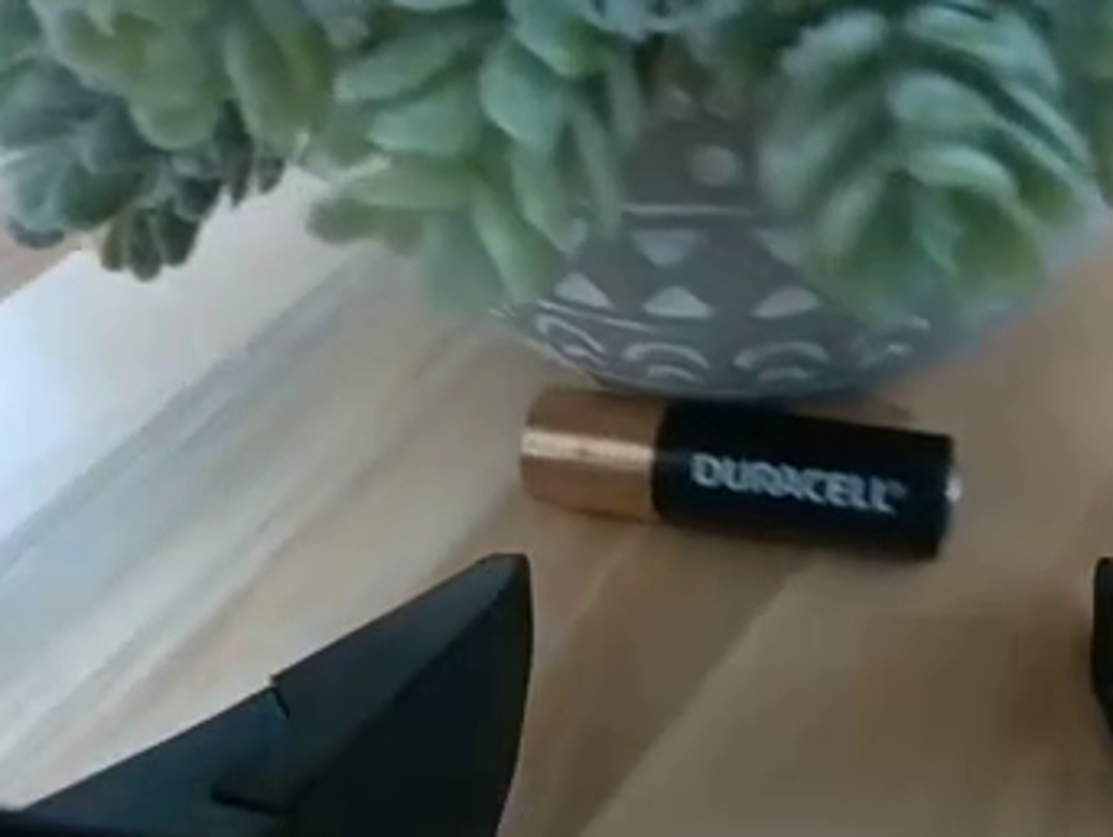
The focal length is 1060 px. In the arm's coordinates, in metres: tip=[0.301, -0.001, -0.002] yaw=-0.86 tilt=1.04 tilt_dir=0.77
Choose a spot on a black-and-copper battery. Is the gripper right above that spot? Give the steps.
Black-and-copper battery: pixel (740, 470)
Where the gripper would land: (815, 627)
Gap right in the picture ≈ -0.006 m
Gap up in the picture ≈ 0.013 m
Picture right, in the arm's axes = (cos(yaw), sin(yaw)) = (cos(-0.86), sin(-0.86)) = (0.652, -0.758)
Picture up, in the arm's axes = (-sin(yaw), cos(yaw)) = (0.758, 0.652)
Move = gap right × picture right + gap up × picture up = -0.006 × (0.652, -0.758) + 0.013 × (0.758, 0.652) = (0.006, 0.013) m
Goal = tip + move = (0.301, -0.001) + (0.006, 0.013) = (0.307, 0.012) m
Distance to move = √(0.006² + 0.013²) = 0.014 m
Lined up (within 0.02 m)? 0.014 < 0.02, so yes
